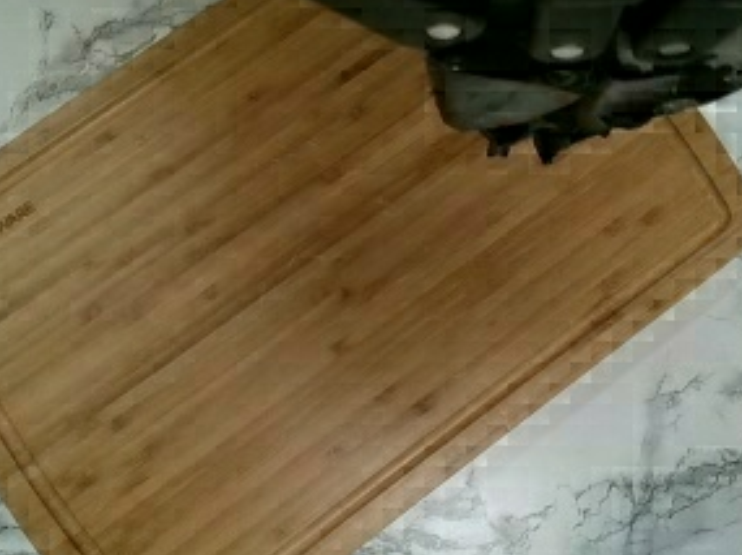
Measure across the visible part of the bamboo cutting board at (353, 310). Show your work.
Actual size ≈ 29.3 cm
Opposite edges: (166, 39), (461, 466)
Size in the image = √((461 - 166)² + (466 - 39)²) = 519 px
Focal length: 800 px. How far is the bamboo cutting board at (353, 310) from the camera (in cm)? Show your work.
Depth = focal length × actual size / size in the image = 800 × 29.3 / 519 = 45.2 cm
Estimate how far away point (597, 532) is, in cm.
42.0
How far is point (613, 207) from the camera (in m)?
0.436
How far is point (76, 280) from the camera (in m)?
0.438
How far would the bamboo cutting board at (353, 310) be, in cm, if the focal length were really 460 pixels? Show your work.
Depth = focal length × actual size / size in the image = 460 × 29.3 / 519 = 26.0 cm
